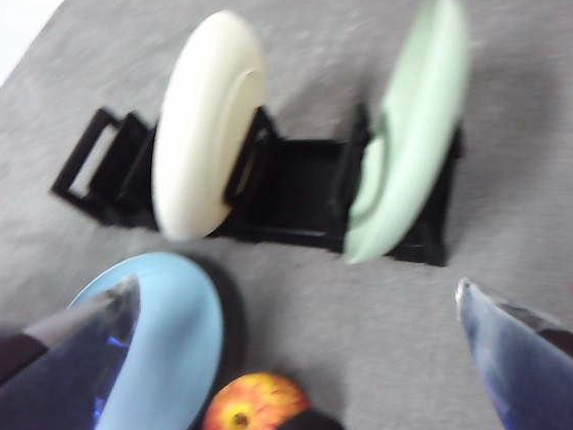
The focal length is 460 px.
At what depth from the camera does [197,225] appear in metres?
0.369

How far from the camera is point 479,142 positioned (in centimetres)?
40.5

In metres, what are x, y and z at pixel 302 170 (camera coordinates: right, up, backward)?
(0.017, 0.046, -0.473)

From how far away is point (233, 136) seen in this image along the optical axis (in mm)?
385

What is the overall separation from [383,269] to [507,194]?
0.385ft

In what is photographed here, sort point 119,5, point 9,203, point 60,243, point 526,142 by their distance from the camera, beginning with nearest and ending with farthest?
1. point 526,142
2. point 60,243
3. point 9,203
4. point 119,5

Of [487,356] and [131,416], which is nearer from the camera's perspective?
[487,356]

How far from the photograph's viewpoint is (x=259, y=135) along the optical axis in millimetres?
453

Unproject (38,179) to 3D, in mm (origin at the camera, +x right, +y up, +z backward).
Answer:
(-347, 50, -664)

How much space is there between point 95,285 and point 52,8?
2.582 feet

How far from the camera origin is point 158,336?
447 mm

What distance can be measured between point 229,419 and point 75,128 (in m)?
0.536

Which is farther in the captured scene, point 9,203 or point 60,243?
point 9,203

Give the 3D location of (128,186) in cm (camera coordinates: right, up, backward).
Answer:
(-15.5, 2.8, -46.0)

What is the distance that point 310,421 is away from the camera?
9.9cm

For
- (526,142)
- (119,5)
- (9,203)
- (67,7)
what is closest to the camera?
(526,142)

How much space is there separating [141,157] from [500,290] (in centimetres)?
34.8

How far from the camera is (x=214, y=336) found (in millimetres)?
403

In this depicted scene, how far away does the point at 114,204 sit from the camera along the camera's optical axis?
515 mm

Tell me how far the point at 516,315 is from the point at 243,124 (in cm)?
32.8

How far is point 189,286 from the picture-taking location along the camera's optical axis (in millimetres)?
447

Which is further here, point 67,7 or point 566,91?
point 67,7

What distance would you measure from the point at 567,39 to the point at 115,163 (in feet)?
1.536
